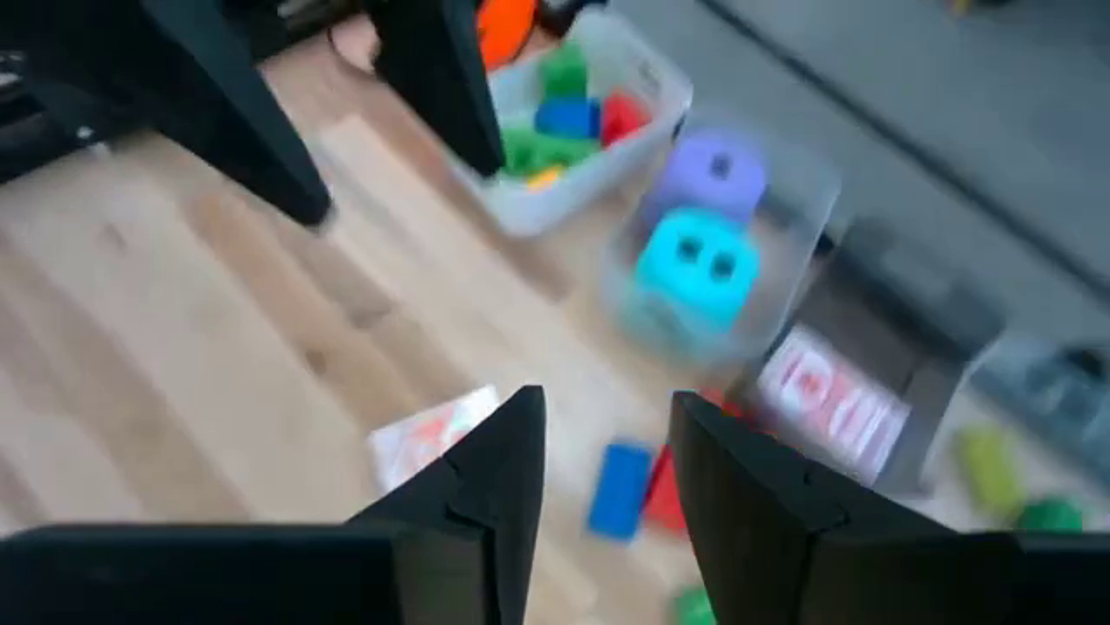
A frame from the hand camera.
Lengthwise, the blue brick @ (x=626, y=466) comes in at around 66 millimeters.
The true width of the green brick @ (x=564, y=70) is 44 millimeters.
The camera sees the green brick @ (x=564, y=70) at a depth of 504 millimeters.
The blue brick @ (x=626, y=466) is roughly 32 millimeters across.
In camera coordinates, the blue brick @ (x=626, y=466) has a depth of 407 millimeters.
